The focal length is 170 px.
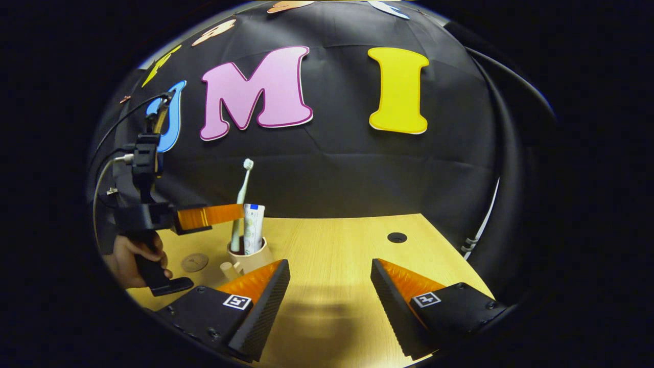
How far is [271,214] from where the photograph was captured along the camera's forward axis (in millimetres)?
570

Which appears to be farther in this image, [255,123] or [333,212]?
[333,212]

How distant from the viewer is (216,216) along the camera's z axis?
210 millimetres

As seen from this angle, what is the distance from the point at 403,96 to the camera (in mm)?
337

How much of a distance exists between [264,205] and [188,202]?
1.402 feet

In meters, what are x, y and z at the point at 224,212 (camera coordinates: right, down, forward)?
(-0.167, 0.043, 0.225)

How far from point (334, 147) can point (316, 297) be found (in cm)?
39.8

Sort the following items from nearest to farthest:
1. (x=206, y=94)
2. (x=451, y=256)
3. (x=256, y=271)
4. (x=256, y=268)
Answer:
(x=256, y=271), (x=256, y=268), (x=451, y=256), (x=206, y=94)

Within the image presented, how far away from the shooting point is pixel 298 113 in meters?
0.38

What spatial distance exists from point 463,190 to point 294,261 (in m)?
0.60

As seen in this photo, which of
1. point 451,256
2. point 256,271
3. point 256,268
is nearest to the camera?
point 256,271

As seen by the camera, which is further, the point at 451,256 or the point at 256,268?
the point at 451,256

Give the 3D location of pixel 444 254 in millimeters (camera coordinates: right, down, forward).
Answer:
(279, 178, 294)

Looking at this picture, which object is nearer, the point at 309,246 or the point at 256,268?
the point at 256,268

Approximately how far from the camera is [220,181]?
0.50 meters

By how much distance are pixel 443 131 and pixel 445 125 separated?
22 mm

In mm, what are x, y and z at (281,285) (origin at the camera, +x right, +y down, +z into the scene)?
(-36, 85, 104)

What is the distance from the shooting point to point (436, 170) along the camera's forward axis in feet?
1.43

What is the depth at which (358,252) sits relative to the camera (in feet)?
1.20

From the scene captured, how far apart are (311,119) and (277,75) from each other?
17.7cm

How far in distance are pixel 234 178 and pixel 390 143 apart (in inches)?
19.66

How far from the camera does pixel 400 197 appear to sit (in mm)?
501

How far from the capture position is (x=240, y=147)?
42.7 centimetres
